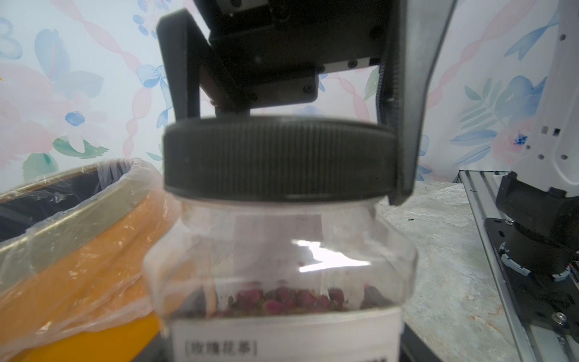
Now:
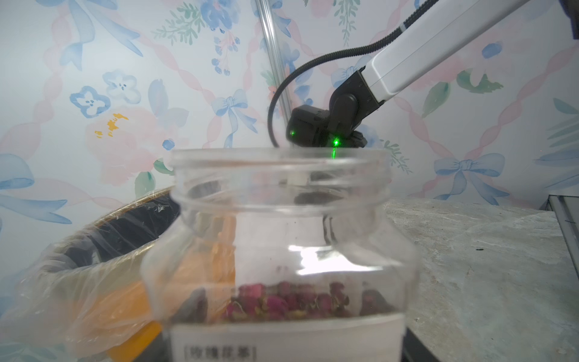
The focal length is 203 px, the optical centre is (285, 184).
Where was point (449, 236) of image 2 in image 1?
[387, 210]
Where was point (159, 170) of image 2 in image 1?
[63, 152]
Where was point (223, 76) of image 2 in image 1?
[151, 38]
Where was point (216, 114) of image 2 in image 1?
[144, 85]
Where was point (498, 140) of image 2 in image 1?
[425, 123]
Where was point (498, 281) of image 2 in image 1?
[424, 245]
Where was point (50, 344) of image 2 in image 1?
out of view
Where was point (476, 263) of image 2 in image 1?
[408, 231]
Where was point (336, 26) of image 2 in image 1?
out of view
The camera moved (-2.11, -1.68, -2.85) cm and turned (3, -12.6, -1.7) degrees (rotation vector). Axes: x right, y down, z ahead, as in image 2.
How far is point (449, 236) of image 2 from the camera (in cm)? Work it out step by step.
Same point in image 1: (387, 210)
Lens distortion: small
Corrected for the turn = (387, 210) rotated by (-3, 12.6, 1.7) degrees = (451, 230)
Parallax in y = 230 - 236 = -6 px, too small to triangulate
Depth by eye ≈ 45.0 cm
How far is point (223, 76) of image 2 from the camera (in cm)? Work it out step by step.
Same point in image 1: (151, 38)
Lens distortion: small, but non-square pixels can throw off triangulation
Depth by eye ≈ 66.3 cm
